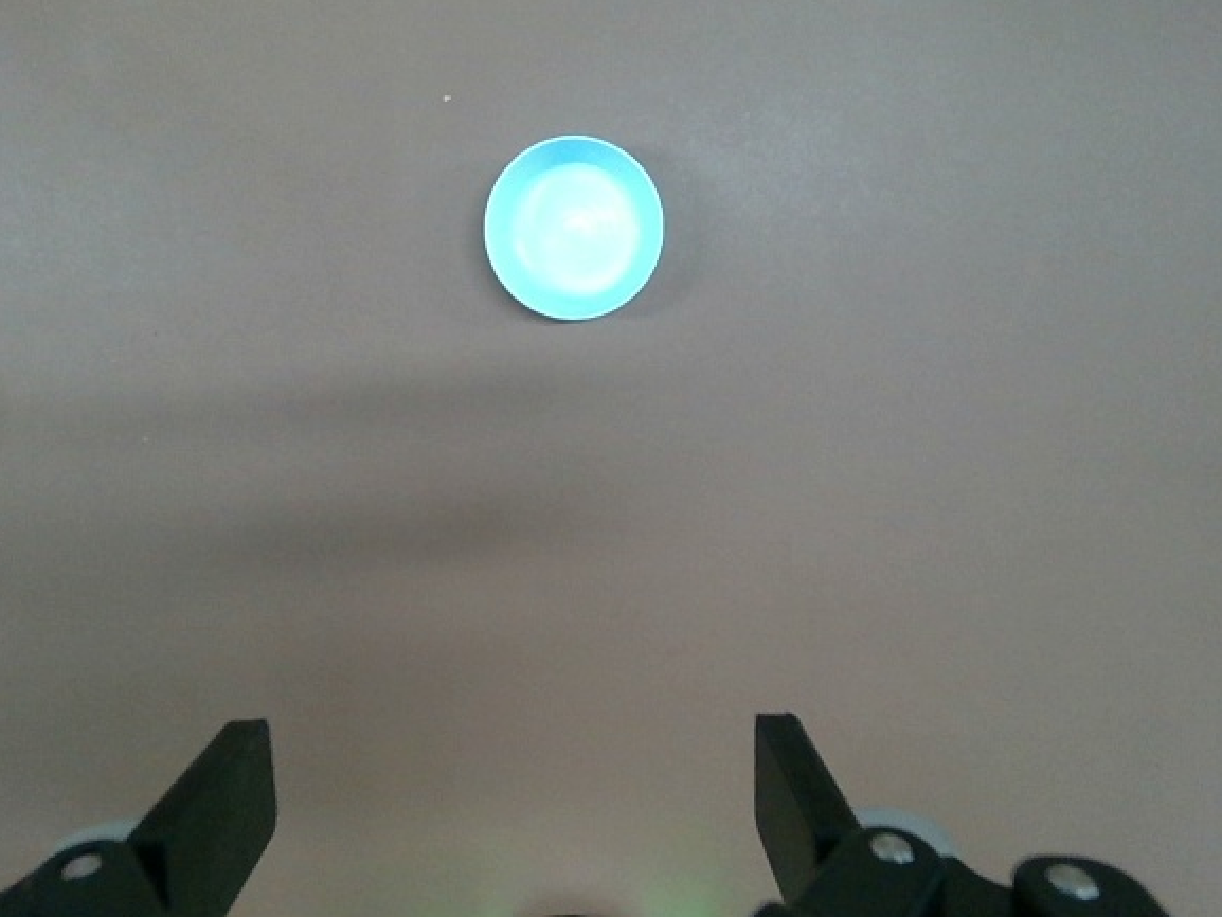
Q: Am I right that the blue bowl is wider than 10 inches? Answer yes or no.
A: no
